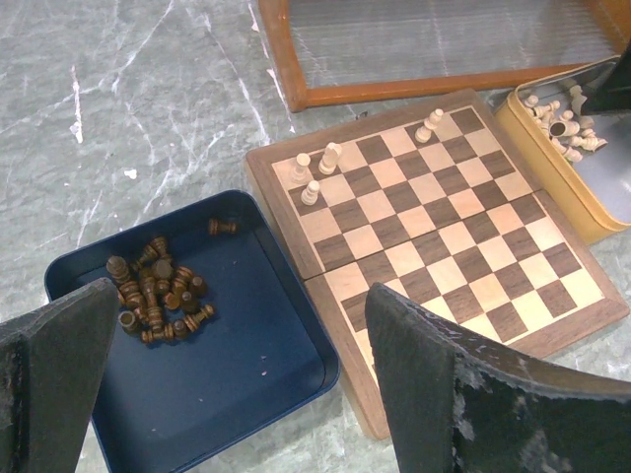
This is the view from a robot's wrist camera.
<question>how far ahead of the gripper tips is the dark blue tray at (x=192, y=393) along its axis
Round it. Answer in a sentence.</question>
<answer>Along the gripper's pointing direction, the dark blue tray at (x=192, y=393) lies ahead of the fingertips by 4 cm.</answer>
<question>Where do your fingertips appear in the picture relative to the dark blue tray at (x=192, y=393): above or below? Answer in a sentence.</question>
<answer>The fingertips appear above the dark blue tray at (x=192, y=393) in the picture.</answer>
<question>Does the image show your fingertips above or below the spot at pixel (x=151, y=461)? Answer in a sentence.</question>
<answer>The fingertips appear above the spot at pixel (x=151, y=461) in the image.</answer>
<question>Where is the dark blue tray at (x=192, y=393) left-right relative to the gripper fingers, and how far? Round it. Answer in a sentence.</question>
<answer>In the left-right direction, the dark blue tray at (x=192, y=393) is displaced from the claw by 5 cm left.</answer>
